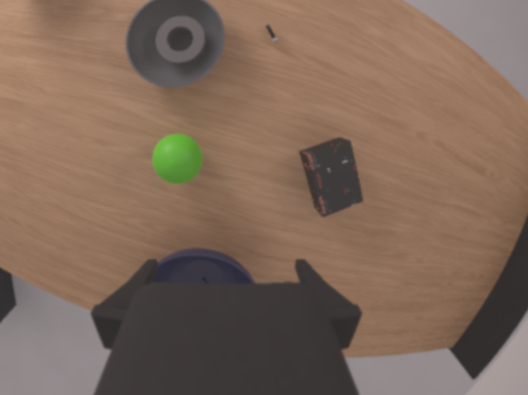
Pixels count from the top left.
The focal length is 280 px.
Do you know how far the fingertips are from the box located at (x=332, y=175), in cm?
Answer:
24.4
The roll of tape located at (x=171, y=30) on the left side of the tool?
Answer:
yes
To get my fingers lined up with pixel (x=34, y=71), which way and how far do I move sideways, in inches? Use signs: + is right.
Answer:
-11.4
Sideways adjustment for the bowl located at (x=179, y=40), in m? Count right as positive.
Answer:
-0.059
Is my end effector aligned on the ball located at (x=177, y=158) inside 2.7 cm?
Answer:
no
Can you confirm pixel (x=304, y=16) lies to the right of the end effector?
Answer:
yes
